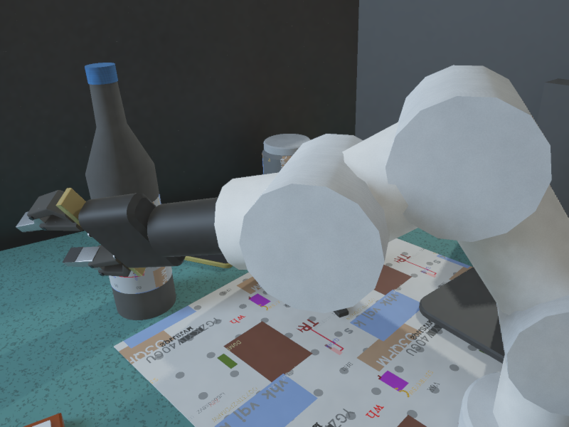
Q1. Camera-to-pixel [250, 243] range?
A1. From the viewpoint of this photo, pixel [250, 243] is 306 mm away.

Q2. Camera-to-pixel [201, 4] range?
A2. From the viewpoint of this photo, pixel [201, 4] is 801 mm away.

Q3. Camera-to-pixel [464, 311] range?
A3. From the viewpoint of this photo, pixel [464, 311] is 575 mm away.

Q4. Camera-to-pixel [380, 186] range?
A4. From the viewpoint of this photo, pixel [380, 186] is 299 mm away.

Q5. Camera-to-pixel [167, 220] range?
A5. From the viewpoint of this photo, pixel [167, 220] is 378 mm away.

